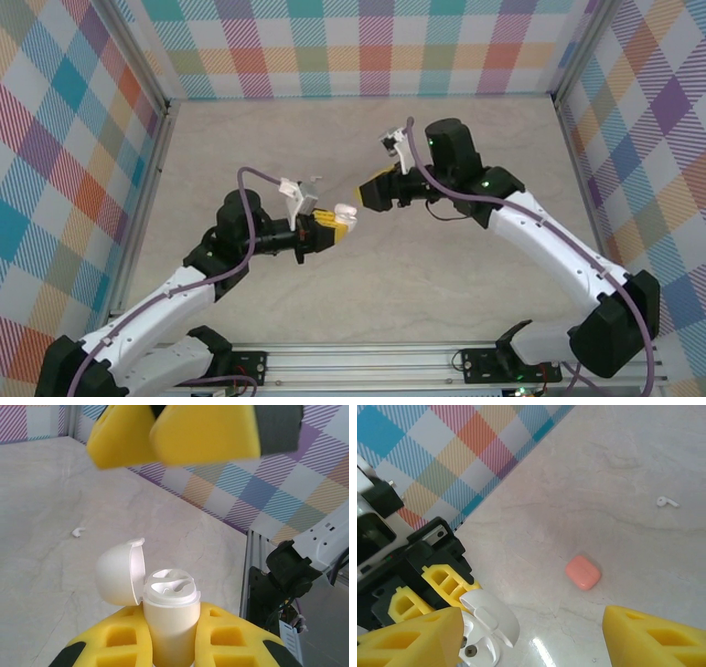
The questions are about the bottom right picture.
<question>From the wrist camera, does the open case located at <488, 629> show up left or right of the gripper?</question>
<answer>left</answer>
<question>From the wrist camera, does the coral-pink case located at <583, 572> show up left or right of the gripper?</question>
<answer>right</answer>
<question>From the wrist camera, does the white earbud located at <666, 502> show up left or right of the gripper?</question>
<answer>right</answer>
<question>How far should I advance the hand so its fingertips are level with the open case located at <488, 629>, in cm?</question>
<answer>about 2.3 cm</answer>
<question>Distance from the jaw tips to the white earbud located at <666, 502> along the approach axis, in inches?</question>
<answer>about 10.7 in</answer>
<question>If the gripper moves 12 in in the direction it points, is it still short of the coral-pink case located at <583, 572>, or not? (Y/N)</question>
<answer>N</answer>
